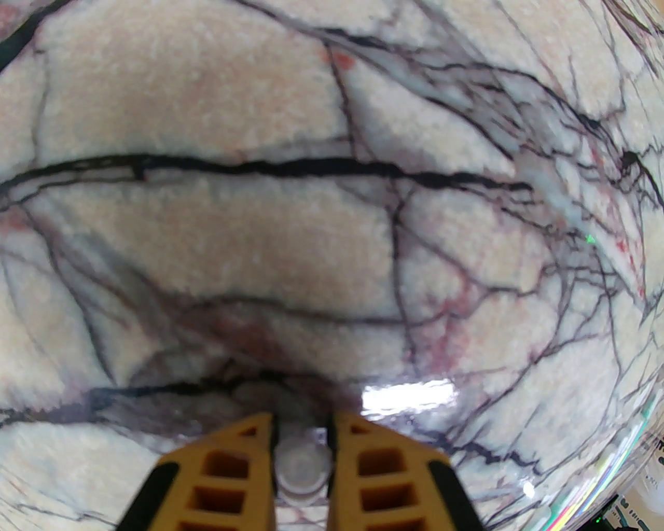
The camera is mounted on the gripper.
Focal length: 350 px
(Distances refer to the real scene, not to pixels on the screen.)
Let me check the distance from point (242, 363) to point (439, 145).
about 7.7 centimetres
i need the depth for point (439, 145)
about 8.1 centimetres
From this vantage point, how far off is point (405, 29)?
about 7.3 centimetres
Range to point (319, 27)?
about 7.1 centimetres
